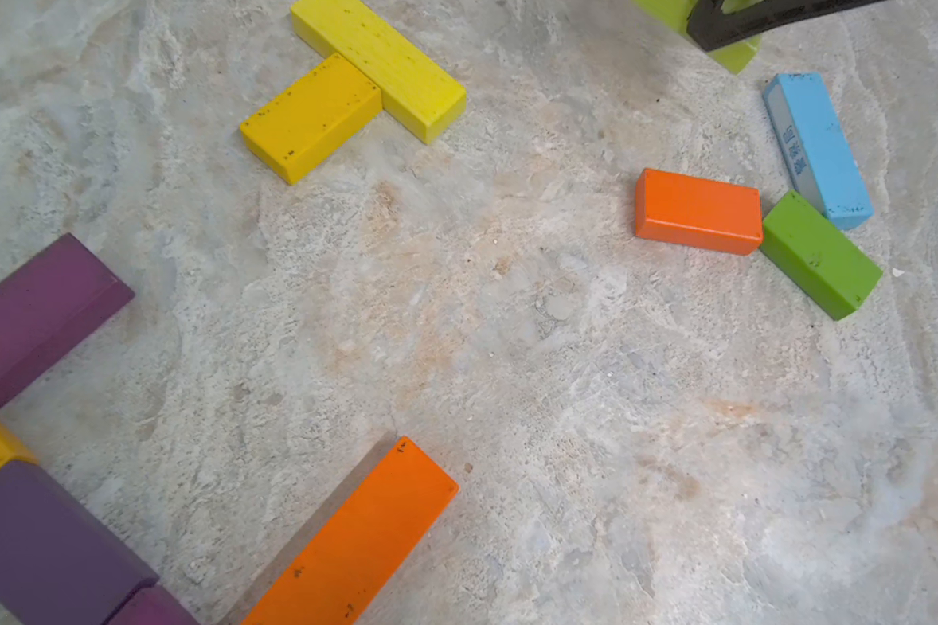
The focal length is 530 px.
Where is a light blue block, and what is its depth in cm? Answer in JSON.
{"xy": [808, 130], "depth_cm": 28.1}
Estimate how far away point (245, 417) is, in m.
0.202
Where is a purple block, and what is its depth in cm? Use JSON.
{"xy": [44, 309], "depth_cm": 18.9}
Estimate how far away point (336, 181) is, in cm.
23.9
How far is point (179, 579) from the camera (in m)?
0.183
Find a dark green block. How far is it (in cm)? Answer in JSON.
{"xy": [813, 252], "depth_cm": 25.7}
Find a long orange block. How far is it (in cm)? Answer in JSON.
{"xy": [362, 544], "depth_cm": 18.3}
